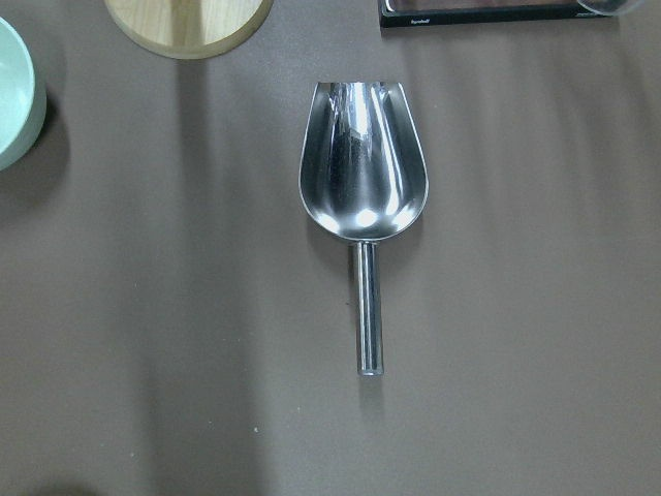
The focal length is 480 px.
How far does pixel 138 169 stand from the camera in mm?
395

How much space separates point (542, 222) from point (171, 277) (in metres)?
0.31

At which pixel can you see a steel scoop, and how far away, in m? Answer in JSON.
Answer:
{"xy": [363, 185], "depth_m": 0.368}

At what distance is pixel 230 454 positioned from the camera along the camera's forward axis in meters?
0.37

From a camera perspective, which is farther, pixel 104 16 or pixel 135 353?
pixel 104 16

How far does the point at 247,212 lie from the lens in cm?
39.4

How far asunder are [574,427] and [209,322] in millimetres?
305

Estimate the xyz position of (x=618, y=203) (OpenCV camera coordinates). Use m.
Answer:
(0.242, -0.037, 0.404)

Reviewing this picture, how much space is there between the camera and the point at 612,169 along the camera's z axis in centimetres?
40.7

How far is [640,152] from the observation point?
16.10 inches

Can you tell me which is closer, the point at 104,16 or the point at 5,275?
the point at 5,275

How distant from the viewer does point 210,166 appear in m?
0.40

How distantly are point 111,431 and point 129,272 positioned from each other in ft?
0.41

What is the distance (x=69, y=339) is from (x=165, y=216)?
0.12 metres

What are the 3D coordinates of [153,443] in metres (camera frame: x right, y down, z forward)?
(-0.139, 0.154, 0.373)

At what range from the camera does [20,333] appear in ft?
1.24

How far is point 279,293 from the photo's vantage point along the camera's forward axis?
0.39 meters
